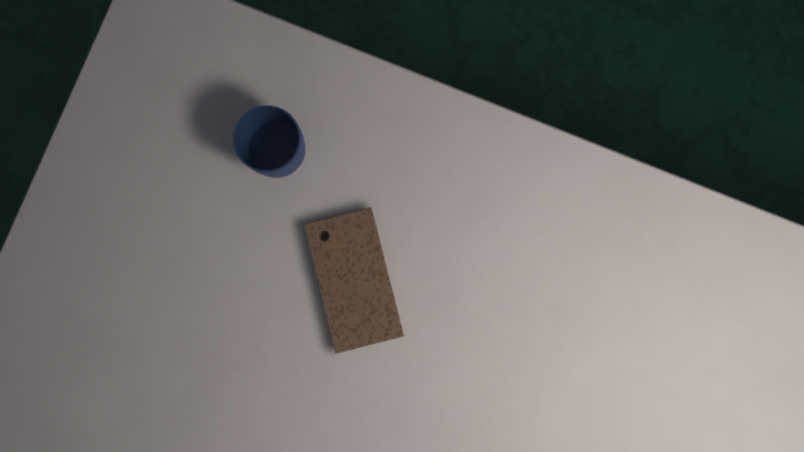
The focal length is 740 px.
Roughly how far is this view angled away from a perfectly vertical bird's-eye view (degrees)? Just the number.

4

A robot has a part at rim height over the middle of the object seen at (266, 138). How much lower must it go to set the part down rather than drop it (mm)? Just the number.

46

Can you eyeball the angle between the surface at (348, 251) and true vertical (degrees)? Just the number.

90

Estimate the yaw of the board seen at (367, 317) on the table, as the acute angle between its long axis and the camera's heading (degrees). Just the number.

14

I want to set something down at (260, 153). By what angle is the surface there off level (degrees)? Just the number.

0

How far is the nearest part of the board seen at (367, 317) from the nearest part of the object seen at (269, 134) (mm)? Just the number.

47

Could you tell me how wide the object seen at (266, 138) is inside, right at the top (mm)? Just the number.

54

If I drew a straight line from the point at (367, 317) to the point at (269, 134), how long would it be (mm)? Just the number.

186

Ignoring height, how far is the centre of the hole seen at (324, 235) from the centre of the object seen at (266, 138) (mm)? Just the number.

91

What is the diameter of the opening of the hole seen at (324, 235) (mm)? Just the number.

9

